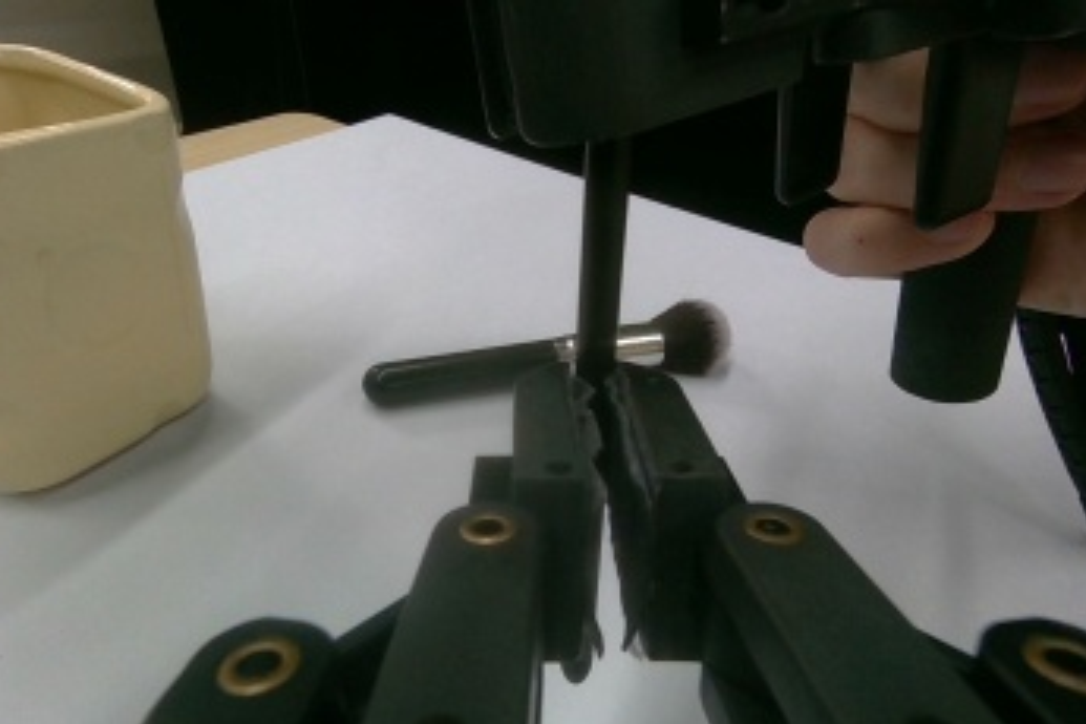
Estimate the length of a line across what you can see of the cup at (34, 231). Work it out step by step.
Real size ≈ 13.6 cm
Edge pixels: (34, 51), (34, 489)
Size in pixels = 489 - 51 = 438 px
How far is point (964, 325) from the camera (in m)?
0.15
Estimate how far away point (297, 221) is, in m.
0.38
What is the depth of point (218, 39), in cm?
123.3
